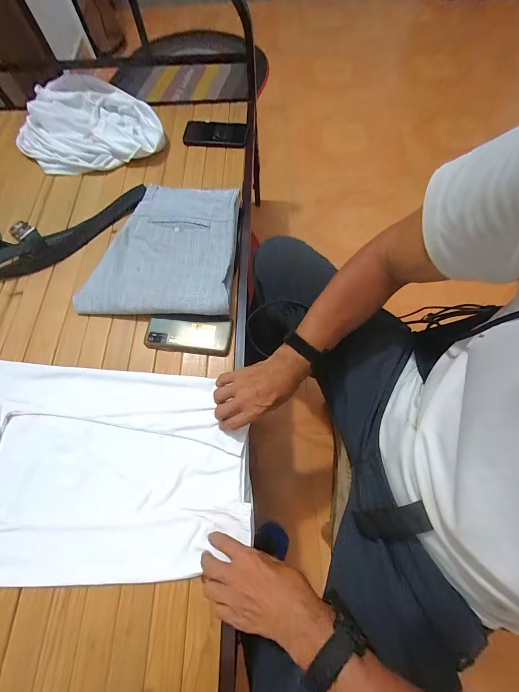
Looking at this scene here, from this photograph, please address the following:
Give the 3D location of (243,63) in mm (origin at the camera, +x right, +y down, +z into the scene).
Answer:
(-40, -717, 746)

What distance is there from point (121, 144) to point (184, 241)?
1.152 ft

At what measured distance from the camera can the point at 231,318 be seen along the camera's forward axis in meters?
0.566

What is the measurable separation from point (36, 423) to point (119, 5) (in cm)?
195.0

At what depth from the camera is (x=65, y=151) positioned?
0.732 meters

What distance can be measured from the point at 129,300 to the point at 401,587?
0.612 metres

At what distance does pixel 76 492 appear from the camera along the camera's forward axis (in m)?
0.469

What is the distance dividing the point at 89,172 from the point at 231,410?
0.698m

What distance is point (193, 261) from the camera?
1.945ft

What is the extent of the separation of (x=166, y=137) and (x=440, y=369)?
2.630 ft

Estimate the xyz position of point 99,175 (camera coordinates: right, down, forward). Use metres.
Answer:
(-0.394, -0.420, 0.722)

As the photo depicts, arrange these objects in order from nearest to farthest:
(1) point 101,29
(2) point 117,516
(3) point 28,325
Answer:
(2) point 117,516 < (3) point 28,325 < (1) point 101,29

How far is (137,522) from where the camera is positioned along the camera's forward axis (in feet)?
1.463

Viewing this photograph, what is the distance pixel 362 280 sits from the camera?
1.236ft

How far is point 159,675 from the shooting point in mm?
389

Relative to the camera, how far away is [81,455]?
489mm

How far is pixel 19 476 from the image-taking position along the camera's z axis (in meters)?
0.480

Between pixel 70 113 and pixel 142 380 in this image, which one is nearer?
pixel 142 380

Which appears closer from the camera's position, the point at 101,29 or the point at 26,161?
the point at 26,161

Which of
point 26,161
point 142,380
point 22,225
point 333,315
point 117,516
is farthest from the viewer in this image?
point 26,161

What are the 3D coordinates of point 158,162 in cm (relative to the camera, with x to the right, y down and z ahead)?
(-25.1, -45.5, 73.0)

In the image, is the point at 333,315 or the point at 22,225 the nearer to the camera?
the point at 333,315

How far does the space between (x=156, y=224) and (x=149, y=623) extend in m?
0.681
